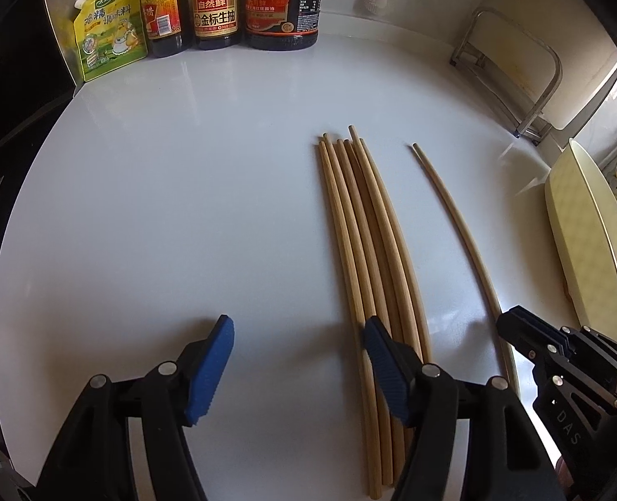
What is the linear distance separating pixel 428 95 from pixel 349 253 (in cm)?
25.7

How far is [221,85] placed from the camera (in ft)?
0.670

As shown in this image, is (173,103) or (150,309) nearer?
(150,309)

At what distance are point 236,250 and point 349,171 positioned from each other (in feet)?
0.301

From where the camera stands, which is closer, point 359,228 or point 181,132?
point 359,228

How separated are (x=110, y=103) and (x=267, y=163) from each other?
0.230 metres

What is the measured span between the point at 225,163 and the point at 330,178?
0.074m

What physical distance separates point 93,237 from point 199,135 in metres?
0.112

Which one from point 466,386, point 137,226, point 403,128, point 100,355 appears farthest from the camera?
point 403,128

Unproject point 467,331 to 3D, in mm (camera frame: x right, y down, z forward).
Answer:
(104, 52, 136)

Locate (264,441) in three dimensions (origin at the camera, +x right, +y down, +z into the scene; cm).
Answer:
(-2.1, 9.7, 10.0)

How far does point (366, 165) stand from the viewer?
165 millimetres

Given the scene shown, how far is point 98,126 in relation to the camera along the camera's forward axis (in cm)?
17.2

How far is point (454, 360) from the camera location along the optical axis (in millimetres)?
127

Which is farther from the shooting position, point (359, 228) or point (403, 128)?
point (403, 128)

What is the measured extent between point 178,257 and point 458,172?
0.231 m

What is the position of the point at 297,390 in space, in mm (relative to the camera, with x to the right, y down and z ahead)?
(-5, 70, 113)

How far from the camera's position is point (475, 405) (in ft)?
0.200

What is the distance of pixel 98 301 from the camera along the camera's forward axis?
0.114 metres

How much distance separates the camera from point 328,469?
96 mm

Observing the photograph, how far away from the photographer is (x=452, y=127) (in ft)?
0.737

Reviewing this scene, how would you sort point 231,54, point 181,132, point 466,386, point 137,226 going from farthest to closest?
point 231,54, point 181,132, point 137,226, point 466,386

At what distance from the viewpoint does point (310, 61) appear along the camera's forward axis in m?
0.242
